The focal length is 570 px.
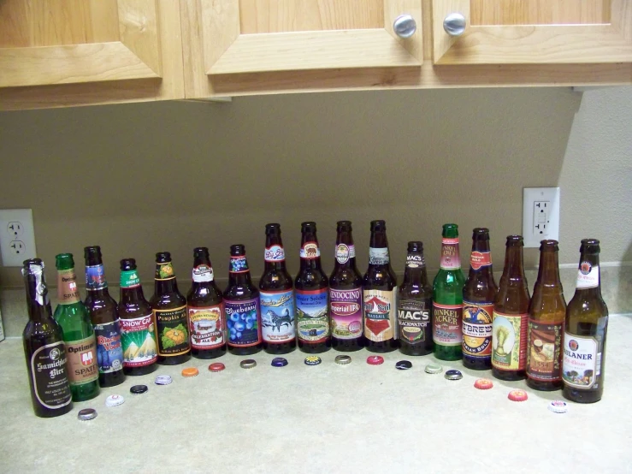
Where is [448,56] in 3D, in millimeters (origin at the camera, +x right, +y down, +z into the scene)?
(205, -280, 891)

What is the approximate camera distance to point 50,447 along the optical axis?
0.89m

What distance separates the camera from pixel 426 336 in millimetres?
1165

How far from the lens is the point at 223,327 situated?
1.22m

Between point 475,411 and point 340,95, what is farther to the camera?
point 340,95

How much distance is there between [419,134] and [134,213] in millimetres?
688

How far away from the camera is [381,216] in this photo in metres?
1.33

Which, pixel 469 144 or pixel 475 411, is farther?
pixel 469 144

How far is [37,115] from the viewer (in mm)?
1339

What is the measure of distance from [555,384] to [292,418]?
0.46 meters

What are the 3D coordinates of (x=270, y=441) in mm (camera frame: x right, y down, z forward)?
(-69, 312, 876)

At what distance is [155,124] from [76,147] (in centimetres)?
20

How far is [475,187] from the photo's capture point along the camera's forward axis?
132 centimetres

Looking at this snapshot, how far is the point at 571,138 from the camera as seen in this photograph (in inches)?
50.9

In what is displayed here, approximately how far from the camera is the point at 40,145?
4.44 ft

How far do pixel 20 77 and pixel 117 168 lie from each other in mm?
413

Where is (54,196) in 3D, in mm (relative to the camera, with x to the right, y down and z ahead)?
(-622, -97, 1367)

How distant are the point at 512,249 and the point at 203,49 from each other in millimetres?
644

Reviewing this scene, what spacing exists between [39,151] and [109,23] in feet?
1.81

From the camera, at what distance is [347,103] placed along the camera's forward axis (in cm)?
129

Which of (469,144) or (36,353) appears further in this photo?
(469,144)
